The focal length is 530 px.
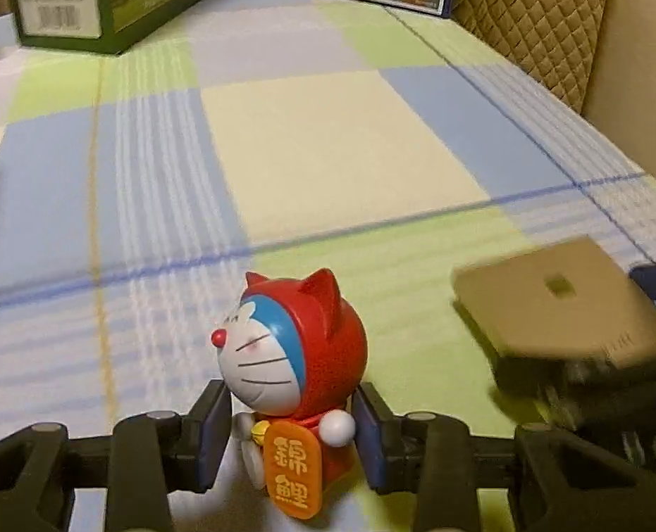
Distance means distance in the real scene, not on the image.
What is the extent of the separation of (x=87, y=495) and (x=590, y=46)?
3.039 ft

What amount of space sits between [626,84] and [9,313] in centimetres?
97.5

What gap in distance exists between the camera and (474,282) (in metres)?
0.219

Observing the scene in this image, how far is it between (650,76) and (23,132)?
3.020 ft

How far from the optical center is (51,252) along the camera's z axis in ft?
0.795

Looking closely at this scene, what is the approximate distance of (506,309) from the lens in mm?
207

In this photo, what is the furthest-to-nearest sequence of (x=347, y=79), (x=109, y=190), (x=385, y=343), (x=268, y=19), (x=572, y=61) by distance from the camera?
1. (x=572, y=61)
2. (x=268, y=19)
3. (x=347, y=79)
4. (x=109, y=190)
5. (x=385, y=343)

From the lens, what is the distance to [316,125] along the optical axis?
1.123 feet

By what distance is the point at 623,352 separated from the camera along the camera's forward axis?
0.640ft

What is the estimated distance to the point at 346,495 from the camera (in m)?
0.176

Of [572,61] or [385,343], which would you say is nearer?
[385,343]

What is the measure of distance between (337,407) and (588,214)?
0.242 meters

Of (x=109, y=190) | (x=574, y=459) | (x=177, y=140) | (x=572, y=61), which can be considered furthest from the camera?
(x=572, y=61)

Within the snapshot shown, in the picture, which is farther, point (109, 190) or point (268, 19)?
point (268, 19)

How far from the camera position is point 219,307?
23.0 cm

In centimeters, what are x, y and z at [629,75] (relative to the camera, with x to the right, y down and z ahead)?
(54.7, -33.8, 78.9)

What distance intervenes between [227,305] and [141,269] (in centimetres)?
4.8

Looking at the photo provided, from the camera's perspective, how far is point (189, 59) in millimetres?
402

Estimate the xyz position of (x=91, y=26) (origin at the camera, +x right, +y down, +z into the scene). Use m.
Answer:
(-0.199, -0.205, 0.382)

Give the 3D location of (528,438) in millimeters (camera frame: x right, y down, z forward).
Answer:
(38, 32, 90)

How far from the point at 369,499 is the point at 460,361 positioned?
0.076 m

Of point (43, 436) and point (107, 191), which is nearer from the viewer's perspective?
point (43, 436)

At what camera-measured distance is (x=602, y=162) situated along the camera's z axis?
1.162 ft
